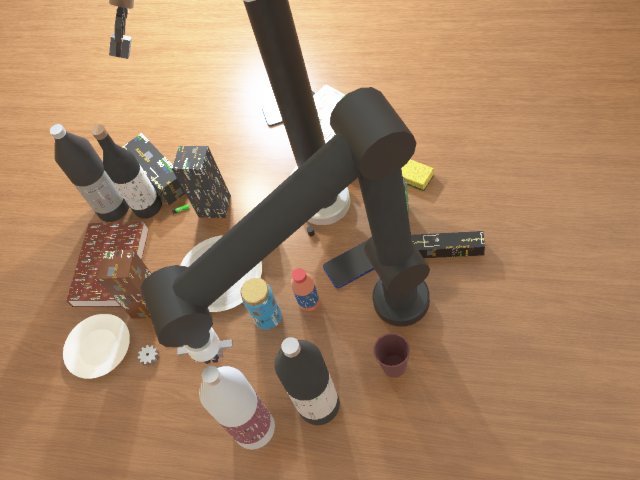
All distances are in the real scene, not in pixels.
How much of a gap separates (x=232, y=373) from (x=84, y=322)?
557 mm

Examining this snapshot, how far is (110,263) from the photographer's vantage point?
4.730 ft

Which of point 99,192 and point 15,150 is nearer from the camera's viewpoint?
point 99,192

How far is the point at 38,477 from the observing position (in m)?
1.424

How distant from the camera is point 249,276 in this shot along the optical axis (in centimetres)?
158.9

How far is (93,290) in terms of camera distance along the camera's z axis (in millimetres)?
1608

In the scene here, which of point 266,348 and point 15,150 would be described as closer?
point 266,348

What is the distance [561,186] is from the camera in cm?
159.7

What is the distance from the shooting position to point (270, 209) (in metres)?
1.042

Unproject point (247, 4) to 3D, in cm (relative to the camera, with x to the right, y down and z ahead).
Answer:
(-12.1, -39.5, 114.3)

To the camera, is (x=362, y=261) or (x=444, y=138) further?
(x=444, y=138)

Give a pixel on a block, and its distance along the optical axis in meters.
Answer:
(124, 46), 1.518 meters

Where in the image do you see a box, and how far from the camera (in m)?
(156, 168), 1.733 m

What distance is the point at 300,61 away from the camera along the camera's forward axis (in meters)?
1.264

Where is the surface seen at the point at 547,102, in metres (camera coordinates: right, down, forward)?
(0.578, -0.349, 1.734)

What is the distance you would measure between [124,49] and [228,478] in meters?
0.949

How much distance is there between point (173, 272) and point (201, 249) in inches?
20.35

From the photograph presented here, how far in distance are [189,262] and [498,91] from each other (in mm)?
905

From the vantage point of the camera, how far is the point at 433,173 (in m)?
1.659
